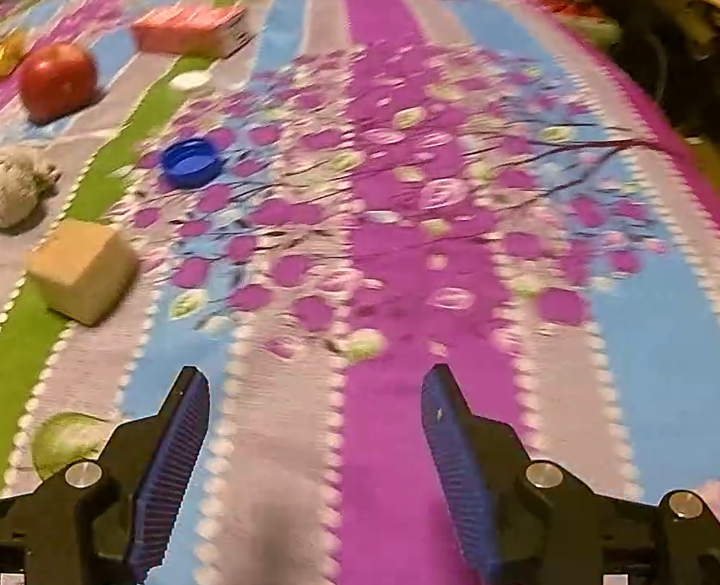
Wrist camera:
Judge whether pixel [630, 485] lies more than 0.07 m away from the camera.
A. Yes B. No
A
